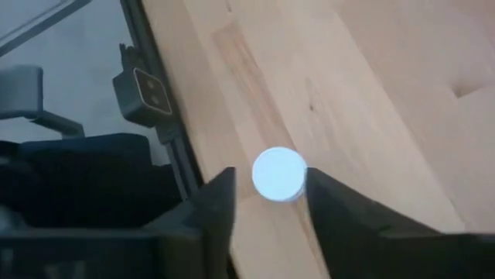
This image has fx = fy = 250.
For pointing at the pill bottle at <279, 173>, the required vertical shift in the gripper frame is down.
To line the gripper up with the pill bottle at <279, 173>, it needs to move 0.01 meters right.
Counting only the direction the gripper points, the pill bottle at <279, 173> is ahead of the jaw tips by 0.05 meters.
